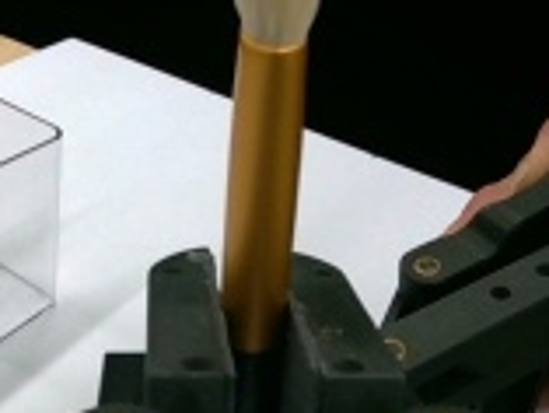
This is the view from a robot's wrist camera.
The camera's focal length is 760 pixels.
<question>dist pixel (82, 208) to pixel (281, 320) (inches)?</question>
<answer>12.7 in</answer>
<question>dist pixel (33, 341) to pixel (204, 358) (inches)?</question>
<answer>10.1 in</answer>
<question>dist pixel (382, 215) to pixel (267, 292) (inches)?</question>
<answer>14.4 in</answer>
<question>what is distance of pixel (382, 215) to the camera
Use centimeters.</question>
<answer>44.5 cm</answer>
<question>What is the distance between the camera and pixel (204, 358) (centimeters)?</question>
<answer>7.3 cm</answer>
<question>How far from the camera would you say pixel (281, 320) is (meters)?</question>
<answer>0.087 m</answer>
